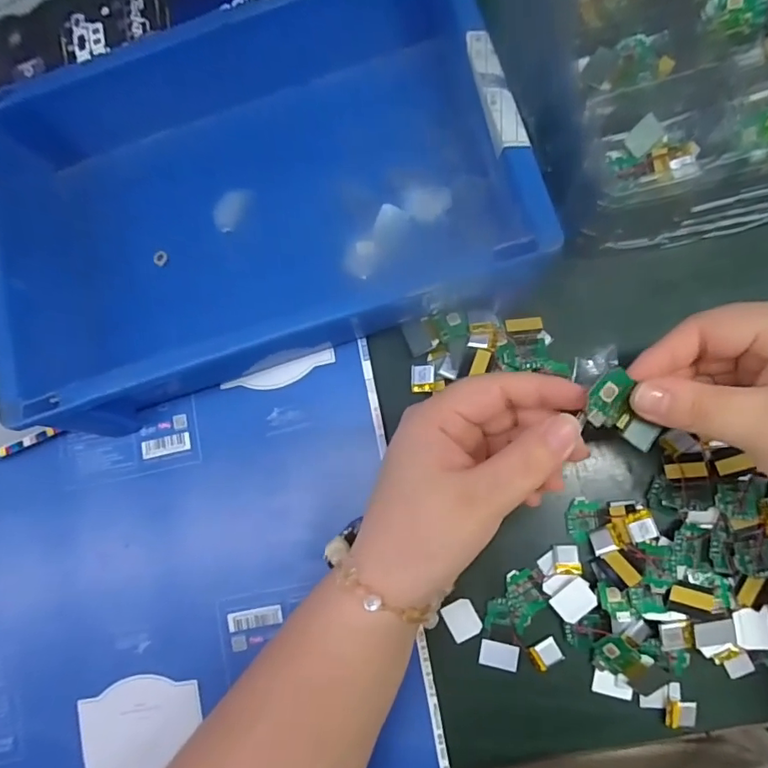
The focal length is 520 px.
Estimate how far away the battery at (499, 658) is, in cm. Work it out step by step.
Opposite edges: (479, 651), (518, 660)
Actual size ≈ 2.3 cm
Size in the image = √((518 − 479)² + (660 − 651)²) = 40 px
Distance = focal length × actual size ÷ size in the image = 520 × 2.3 ÷ 40 = 29.9 cm
